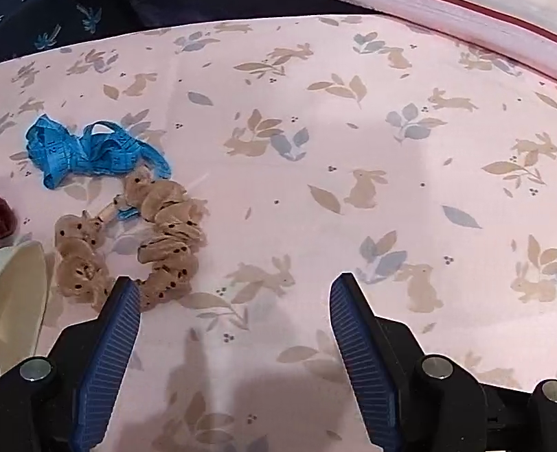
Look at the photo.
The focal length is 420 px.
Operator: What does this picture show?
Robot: A gripper's two dark ridged fingers reach over a pale pink surface printed with rabbits and leaves, where a tan dotted scrunchie lies beside a bundle of blue ribbon-like material.
Operator: Where along the depth axis is the spot at pixel column 90, row 79, counting from the camera?
Robot: 27.5 cm
Operator: Which one is closer to the lens, the ribbon at column 88, row 149 or the spot at pixel column 12, row 135, in this image?
Robot: the ribbon at column 88, row 149
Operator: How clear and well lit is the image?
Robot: The image is fairly sharp and evenly lit, with soft shadows near the bottom.
Operator: Looking at this photo, what's the depth of the spot at pixel column 525, row 434?
Robot: 7.0 cm
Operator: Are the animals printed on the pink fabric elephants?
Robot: No, the animals printed on the fabric are rabbits.
Operator: Tell me the distance from the viewpoint to the tan scrunchie at column 130, row 245.
Robot: 20.3 cm
